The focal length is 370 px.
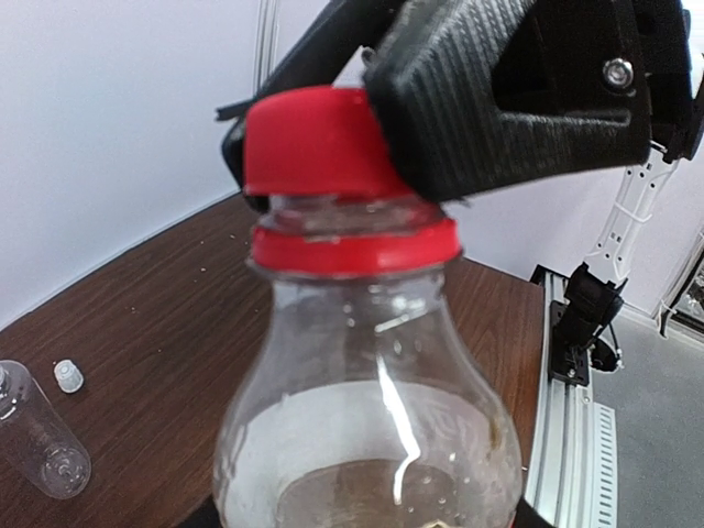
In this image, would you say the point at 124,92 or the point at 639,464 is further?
the point at 124,92

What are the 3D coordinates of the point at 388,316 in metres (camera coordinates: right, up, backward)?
(0.005, -0.007, -0.062)

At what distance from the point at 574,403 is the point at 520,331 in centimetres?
15.1

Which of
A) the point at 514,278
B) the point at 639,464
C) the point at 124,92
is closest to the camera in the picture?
the point at 639,464

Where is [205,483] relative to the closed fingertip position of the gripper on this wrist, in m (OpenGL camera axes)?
(-0.152, -0.147, -0.203)

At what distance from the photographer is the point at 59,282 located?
1.555 feet

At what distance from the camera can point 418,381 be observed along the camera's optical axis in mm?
61

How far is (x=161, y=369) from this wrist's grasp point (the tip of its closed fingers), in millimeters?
393

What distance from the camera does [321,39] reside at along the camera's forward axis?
0.063m

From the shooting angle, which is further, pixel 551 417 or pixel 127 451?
pixel 551 417

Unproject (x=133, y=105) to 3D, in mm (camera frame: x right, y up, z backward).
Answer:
(-390, 292, -504)

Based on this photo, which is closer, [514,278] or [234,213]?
[514,278]

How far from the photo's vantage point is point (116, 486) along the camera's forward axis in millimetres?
265

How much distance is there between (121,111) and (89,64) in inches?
4.15

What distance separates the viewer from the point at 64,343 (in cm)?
38.5

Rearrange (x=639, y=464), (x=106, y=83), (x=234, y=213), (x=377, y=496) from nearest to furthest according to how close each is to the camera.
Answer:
(x=377, y=496), (x=639, y=464), (x=106, y=83), (x=234, y=213)

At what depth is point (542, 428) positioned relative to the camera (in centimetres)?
39.7

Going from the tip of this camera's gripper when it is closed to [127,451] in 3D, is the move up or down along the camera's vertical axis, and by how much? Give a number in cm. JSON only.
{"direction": "down", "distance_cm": 12.9}

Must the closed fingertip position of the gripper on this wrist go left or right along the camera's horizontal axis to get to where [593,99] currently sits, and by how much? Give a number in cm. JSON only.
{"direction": "right", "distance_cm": 4.3}

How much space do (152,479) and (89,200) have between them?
45.7cm

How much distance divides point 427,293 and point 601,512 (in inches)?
17.30

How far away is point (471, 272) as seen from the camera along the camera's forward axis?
67.7 cm

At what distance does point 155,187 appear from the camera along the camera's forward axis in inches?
24.41

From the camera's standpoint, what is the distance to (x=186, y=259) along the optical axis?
22.92 inches

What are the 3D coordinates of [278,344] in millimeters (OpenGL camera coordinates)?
(-16, -13, -67)

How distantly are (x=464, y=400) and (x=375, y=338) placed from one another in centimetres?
2.1

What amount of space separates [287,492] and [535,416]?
0.454 meters
